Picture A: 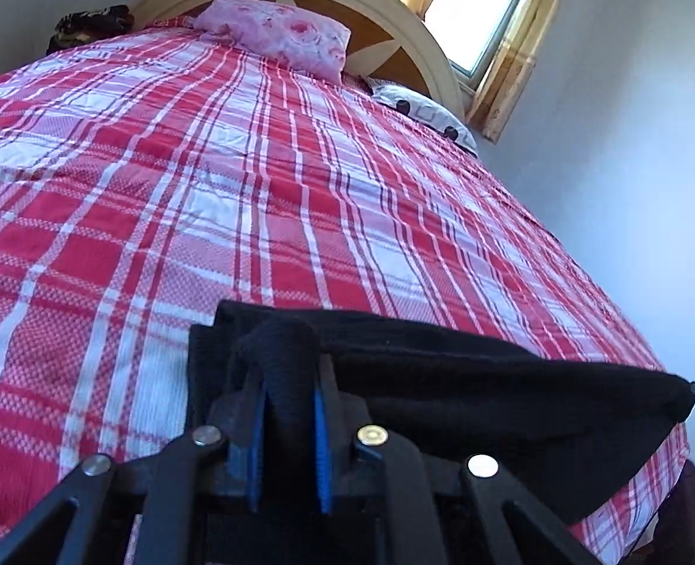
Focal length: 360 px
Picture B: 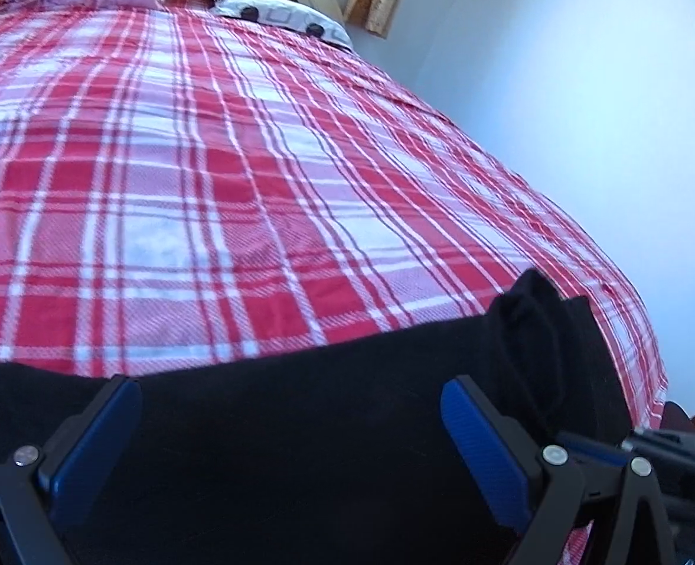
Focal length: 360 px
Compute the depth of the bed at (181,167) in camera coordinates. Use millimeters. 256 mm
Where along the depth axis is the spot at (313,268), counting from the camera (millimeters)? 235 mm
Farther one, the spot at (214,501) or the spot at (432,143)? the spot at (432,143)
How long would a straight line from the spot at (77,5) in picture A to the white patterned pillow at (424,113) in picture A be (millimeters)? 1792 mm
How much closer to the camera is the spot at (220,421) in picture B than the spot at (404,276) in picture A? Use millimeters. 190 mm
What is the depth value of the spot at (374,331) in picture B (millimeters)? 212 mm
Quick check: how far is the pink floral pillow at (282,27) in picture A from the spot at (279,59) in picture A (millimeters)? 136 mm
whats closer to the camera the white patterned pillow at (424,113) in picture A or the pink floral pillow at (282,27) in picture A the pink floral pillow
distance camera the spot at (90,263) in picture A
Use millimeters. 151 mm
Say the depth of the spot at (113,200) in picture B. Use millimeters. 200 mm
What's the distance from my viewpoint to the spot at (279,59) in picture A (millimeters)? 1039 mm
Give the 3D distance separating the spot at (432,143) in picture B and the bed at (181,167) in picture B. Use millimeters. 508 mm
